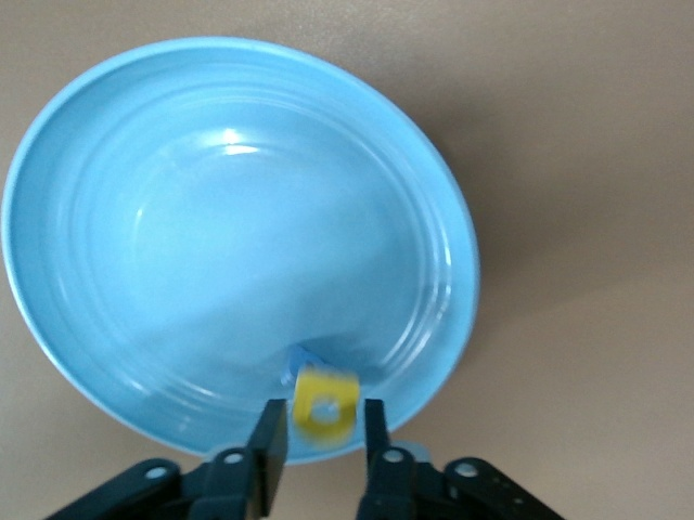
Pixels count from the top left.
The distance separating the round medium-blue plate at pixel <98, 183> and point <676, 79> is roughly 0.238 m.
As the crow flies, point <98, 457> to point <271, 403> is 0.169 m.
Going straight from point <524, 499> to point <334, 205> covers 0.125 m.
Of the pair point <98, 457> and the round medium-blue plate at pixel <98, 183>, the one farther out is point <98, 457>.
Of point <271, 403> and point <607, 236>, the one in front from the camera's view is point <271, 403>.
The real-world distance between point <569, 87> and point <607, 236> is approximately 0.070 m.
The camera is separated from point <334, 205> by 0.180 m.
